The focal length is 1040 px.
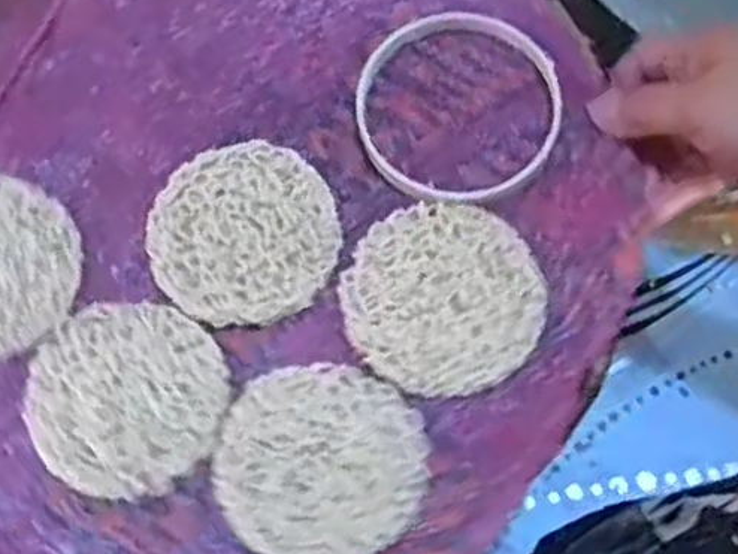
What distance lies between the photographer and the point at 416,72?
471 millimetres

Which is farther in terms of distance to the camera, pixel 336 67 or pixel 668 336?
pixel 668 336

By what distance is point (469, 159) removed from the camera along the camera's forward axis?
0.45m

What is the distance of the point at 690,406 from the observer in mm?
618

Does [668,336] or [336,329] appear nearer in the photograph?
[336,329]

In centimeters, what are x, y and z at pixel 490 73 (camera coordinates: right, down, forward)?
(5.5, -9.1, 46.7)

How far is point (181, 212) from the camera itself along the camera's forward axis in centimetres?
44.6

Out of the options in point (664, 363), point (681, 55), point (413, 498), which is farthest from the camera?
point (664, 363)

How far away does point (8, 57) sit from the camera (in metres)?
0.48

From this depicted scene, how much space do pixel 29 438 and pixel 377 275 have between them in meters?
0.16

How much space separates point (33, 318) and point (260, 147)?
121mm

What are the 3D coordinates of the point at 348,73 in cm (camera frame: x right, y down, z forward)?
(-0.9, -9.2, 47.2)

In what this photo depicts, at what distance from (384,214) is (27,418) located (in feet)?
0.56

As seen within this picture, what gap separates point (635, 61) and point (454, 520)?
21.3cm

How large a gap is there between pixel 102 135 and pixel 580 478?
1.111ft

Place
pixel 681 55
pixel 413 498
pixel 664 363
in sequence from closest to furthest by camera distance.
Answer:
1. pixel 413 498
2. pixel 681 55
3. pixel 664 363

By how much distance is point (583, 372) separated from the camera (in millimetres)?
412

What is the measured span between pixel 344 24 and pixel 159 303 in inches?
6.11

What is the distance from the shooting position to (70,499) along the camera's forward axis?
0.41m

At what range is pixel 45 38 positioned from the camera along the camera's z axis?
483 mm

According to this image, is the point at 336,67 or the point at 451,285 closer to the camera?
the point at 451,285

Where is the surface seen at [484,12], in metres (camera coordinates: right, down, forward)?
(0.052, -0.118, 0.464)
